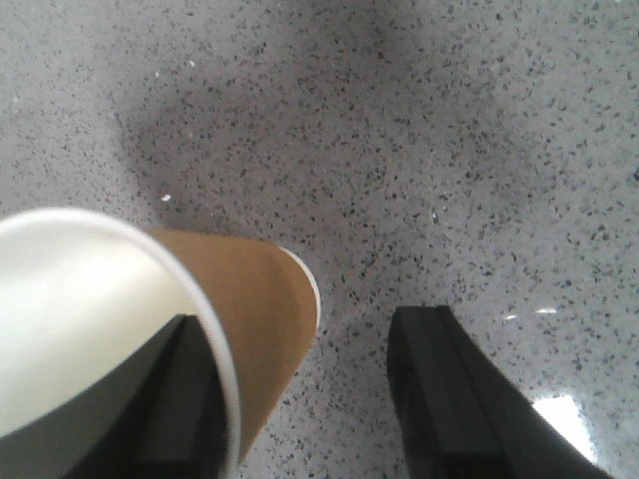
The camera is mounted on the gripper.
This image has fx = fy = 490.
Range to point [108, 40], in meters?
0.270 meters, roughly.
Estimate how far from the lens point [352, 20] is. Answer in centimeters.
Point [352, 20] sits about 22.9 centimeters away.
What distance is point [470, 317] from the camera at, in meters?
0.215 meters or so.
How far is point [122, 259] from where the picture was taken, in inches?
That's 5.9 inches.
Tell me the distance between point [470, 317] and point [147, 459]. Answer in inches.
I get 6.9 inches.
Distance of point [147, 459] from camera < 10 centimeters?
Yes.
